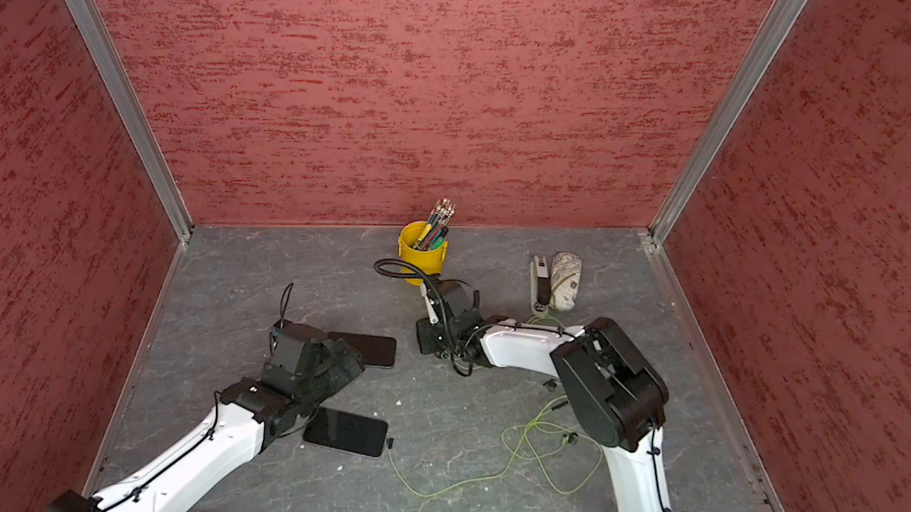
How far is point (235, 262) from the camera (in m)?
1.17
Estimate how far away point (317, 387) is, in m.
0.73
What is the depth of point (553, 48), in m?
0.91
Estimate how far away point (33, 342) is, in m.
0.76
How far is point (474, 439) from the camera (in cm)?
90.4
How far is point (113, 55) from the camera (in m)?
0.92
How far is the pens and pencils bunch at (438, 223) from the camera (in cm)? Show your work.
Real size ≈ 11.5 cm
Edges: (427, 248), (449, 198)
Apparent size = √((449 − 427)² + (248 − 198)²) = 55 px
Focal length ≈ 500 px
Distance from the camera = focal length × real size / apparent size = 500 × 11.5 / 55 = 104.5 cm
